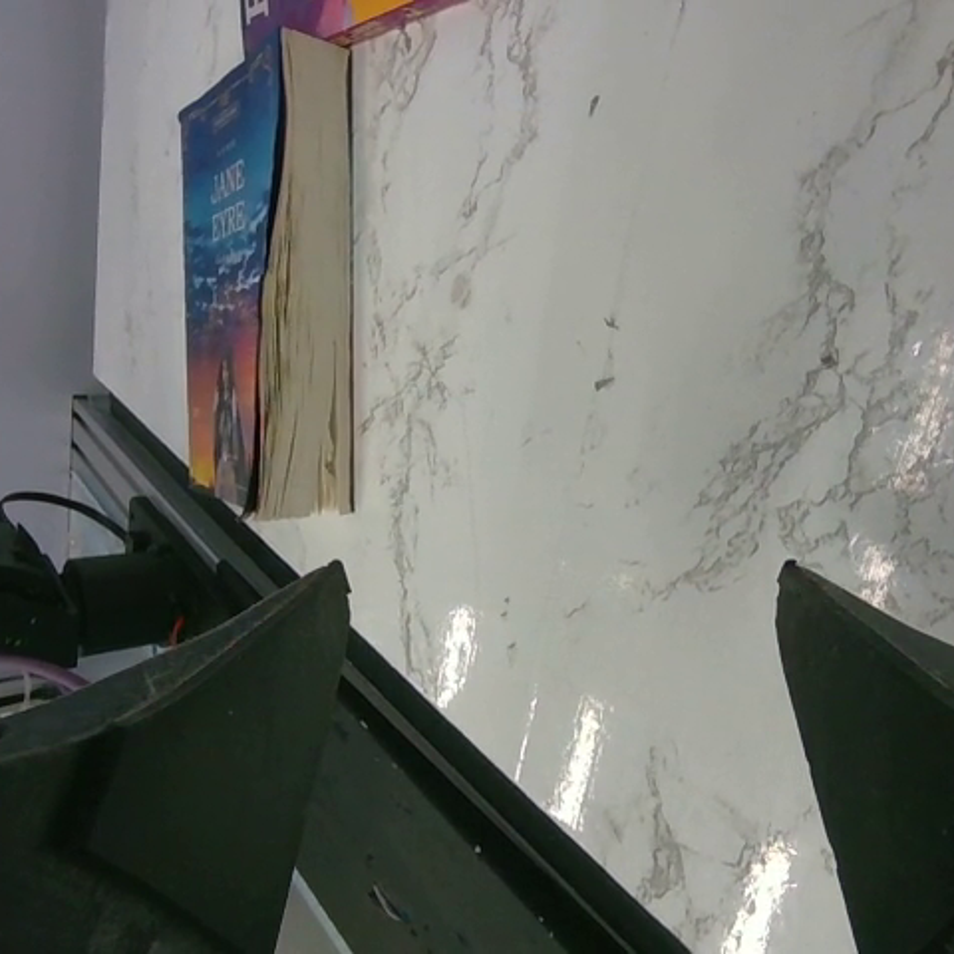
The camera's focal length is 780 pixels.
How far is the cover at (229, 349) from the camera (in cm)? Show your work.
Physical span ≈ 20.8 cm
Edges: (229, 74), (229, 501)
Apparent span = 501 - 74 = 427 px
Distance from the camera = focal length * physical span / apparent span = 780 * 20.8 / 427 = 38.0 cm
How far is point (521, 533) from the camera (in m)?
0.281
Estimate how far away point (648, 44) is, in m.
0.228
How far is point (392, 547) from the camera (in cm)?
34.3
